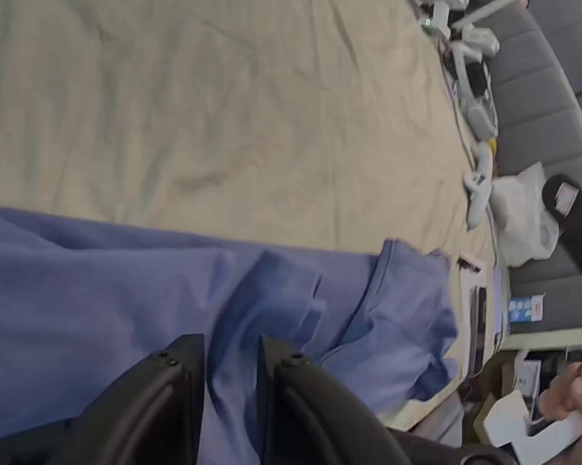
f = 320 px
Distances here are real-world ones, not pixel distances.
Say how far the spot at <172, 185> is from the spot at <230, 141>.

The 3D distance between the spot at <172, 185> and the spot at <230, 141> comes to 5.3 cm.

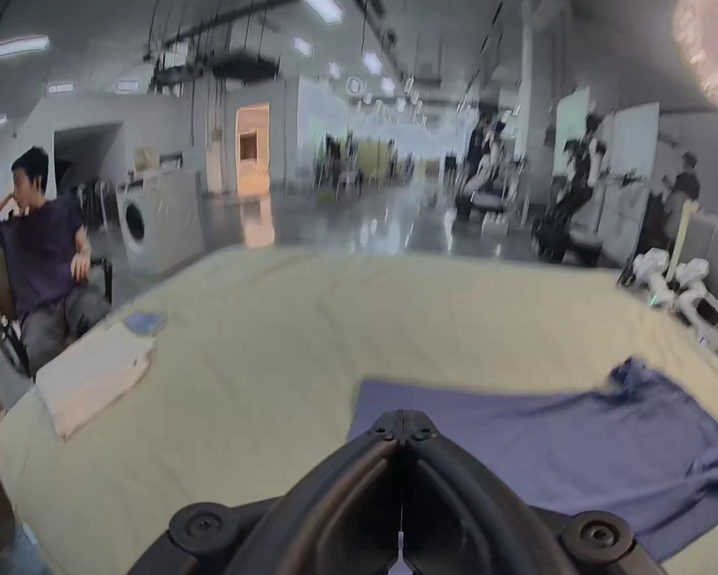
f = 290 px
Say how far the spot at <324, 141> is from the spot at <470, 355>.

The 3D distance between the spot at <324, 141> and the spot at <470, 355> comes to 716.0 cm.

